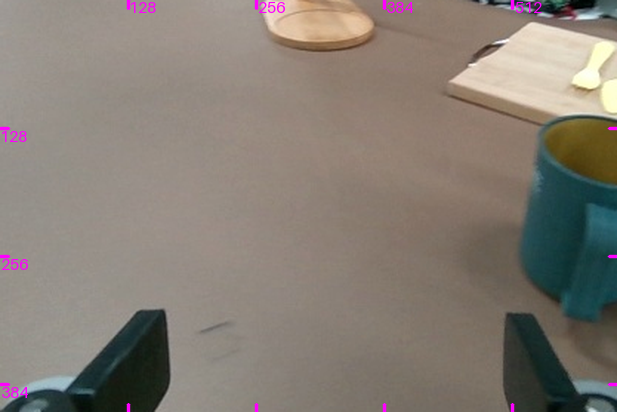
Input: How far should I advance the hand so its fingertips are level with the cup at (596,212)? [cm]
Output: ~15 centimeters
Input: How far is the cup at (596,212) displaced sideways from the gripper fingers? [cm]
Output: right 13 centimeters
